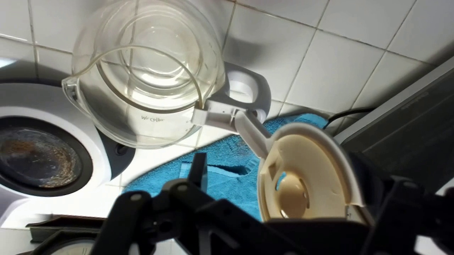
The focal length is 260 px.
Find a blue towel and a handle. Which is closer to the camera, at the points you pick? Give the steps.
Blue towel: at (232, 164), depth ≈ 44.9 cm
Handle: at (216, 114), depth ≈ 24.5 cm
Depths: 24.5 < 44.9
Closer: handle
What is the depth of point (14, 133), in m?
0.320
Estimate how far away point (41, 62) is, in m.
0.331
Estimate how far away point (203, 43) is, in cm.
32.3
